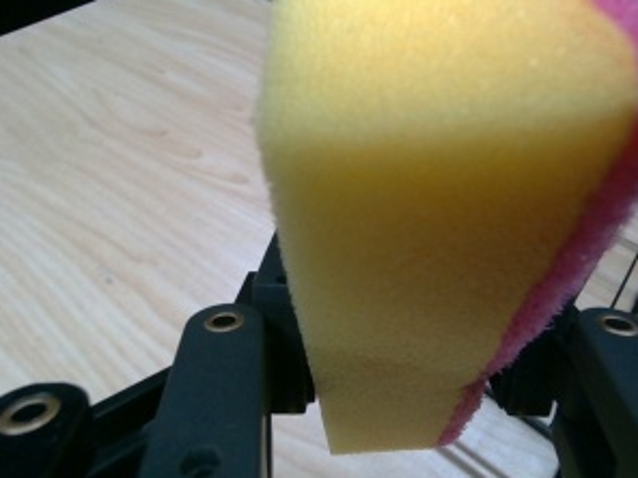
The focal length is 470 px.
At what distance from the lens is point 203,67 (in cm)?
45.4

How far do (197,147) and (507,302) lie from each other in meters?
0.36

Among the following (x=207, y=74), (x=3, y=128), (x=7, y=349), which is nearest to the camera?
(x=7, y=349)

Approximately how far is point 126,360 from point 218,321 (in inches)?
8.47

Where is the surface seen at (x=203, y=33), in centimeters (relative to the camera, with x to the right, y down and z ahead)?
(-12.0, -21.6, 49.7)

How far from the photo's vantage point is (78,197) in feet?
1.13

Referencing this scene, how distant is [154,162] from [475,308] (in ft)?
1.17

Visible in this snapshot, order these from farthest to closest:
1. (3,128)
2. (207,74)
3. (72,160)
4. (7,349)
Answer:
(207,74) > (3,128) > (72,160) > (7,349)

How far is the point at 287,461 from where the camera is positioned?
226 mm

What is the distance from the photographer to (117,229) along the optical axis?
32.4 centimetres

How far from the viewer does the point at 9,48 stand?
1.576ft

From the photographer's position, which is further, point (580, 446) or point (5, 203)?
point (5, 203)

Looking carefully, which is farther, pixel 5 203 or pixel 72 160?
pixel 72 160

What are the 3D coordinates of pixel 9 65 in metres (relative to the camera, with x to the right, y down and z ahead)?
(-0.290, -0.164, 0.459)

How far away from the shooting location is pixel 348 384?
0.218 feet

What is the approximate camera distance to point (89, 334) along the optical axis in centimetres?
27.3

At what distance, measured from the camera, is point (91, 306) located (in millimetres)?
286

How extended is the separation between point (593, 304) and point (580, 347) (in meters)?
0.25

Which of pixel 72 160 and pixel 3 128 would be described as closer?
pixel 72 160

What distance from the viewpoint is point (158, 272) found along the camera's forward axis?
300 millimetres

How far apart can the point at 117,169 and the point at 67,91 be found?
0.414 feet

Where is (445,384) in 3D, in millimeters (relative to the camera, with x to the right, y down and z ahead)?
(17, 20, 64)
